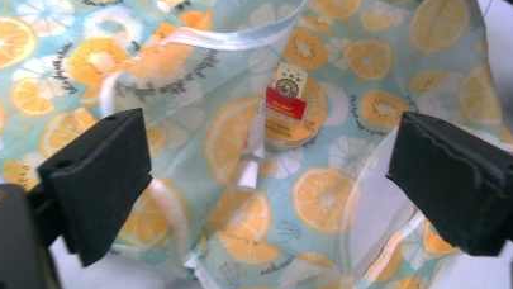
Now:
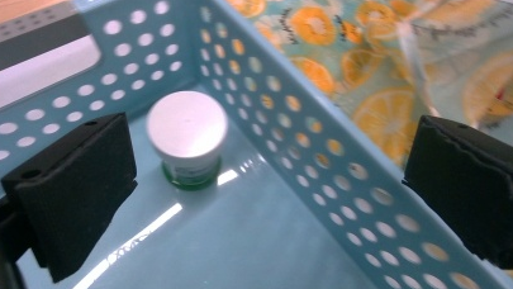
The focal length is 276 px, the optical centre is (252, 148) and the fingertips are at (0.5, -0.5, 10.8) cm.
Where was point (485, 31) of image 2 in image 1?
[194, 83]
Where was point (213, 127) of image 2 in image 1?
out of view
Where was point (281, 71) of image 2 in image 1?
out of view
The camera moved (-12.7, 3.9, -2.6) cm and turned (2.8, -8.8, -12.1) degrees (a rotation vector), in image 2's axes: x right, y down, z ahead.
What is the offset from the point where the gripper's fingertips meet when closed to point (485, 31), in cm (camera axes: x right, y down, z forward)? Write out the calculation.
In image 1: (194, 83)
Lens distortion: small
With the camera's turn undone = (194, 83) rotated by (-2.8, 8.8, 12.1) degrees = (250, 92)
Parallax in x = 250 - 485 = -235 px
Pixels from centre = 250 - 252 = -2 px
Depth = (focal length × move right - pixels from centre × move ahead) / parallax = (276 × (-12.7) - (-2) × (-2.6)) / (-235) = (-3505.2 - 5.2) / (-235) = -3510.4 / (-235) = 14.9 cm
Right of the camera = (x - centre x) × depth / focal length = (485 - 252) × 14.9 / 276 = 12.6 cm
Down from the camera = (y - centre y) × depth / focal length = (31 - 148) × 14.9 / 276 = -6.3 cm
From the fingertips = (right, down, depth) - fingertips = (12.6, -6.3, 14.9) - (0.5, -0.5, 10.8) = (12.1, -5.8, 4.1) cm
Between the fingers? no
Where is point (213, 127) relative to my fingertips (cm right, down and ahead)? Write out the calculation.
In image 1: out of view, so can't triangulate
Depth by eye ≈ 14.0 cm
Right of the camera = (x - centre x) × depth / focal length = (213 - 252) × 14.0 / 276 = -2.0 cm
Down from the camera = (y - centre y) × depth / focal length = (127 - 148) × 14.0 / 276 = -1.1 cm
From the fingertips = (right, down, depth) - fingertips = (-2.0, -1.1, 14.0) - (0.5, -0.5, 10.8) = (-2.5, -0.6, 3.2) cm
Between the fingers? no
